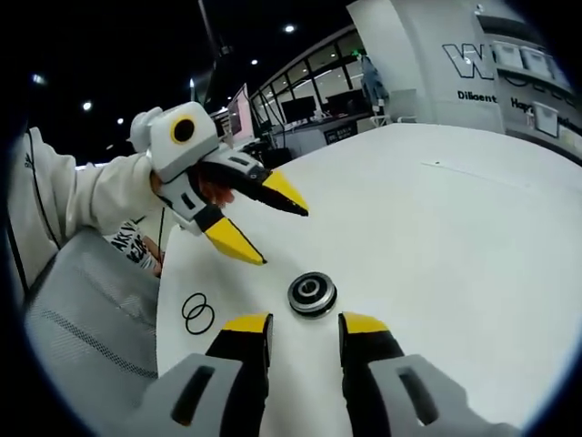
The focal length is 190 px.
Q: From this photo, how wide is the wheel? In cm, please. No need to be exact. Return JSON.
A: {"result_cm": 4}
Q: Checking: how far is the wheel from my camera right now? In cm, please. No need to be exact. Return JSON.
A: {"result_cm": 15}
